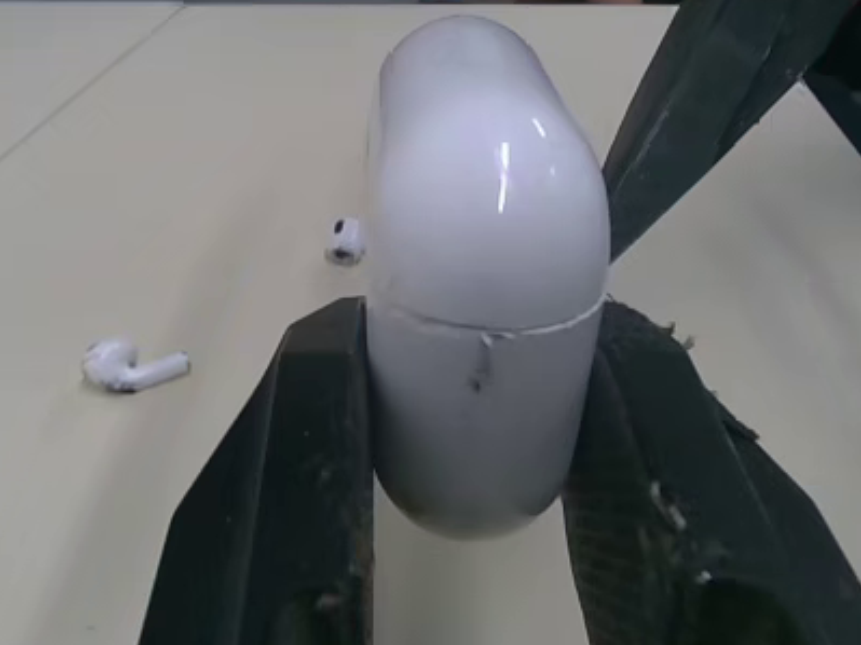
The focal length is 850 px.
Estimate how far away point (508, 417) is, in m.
0.071
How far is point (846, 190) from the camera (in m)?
0.346
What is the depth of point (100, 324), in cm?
27.9
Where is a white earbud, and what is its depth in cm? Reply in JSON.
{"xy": [111, 361], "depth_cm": 24.7}
